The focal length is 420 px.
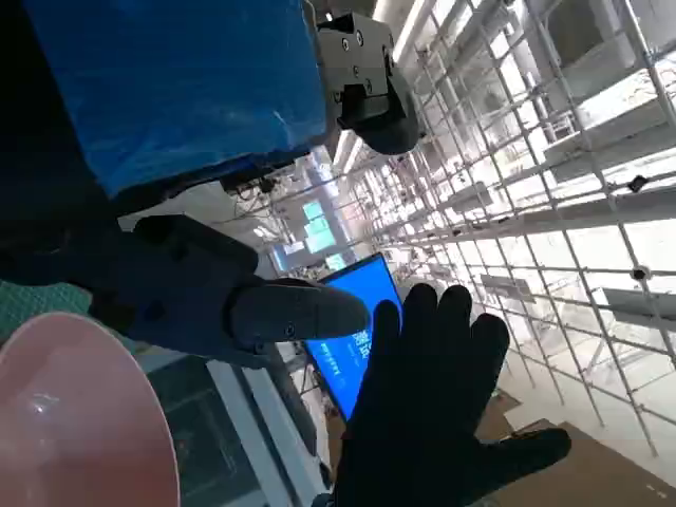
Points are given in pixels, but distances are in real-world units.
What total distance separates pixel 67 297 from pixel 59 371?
0.641 feet

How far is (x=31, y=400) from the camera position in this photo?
11.93 inches

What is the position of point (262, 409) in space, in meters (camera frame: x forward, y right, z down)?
(1.117, -0.200, 0.414)

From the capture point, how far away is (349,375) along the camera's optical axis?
124.3 centimetres

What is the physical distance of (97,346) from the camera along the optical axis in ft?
1.079

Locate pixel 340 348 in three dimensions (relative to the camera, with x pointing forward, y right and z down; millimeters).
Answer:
(1229, 12, 272)

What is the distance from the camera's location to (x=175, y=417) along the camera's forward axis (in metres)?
1.138

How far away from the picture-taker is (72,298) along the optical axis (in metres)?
0.485

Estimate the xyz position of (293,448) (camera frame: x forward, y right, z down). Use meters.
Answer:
(1.127, -0.119, 0.525)

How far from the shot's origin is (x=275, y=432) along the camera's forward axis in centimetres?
112.1

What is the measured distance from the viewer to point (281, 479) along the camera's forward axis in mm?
1135

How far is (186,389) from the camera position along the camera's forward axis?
3.709 ft

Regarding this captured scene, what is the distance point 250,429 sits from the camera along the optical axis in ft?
3.670
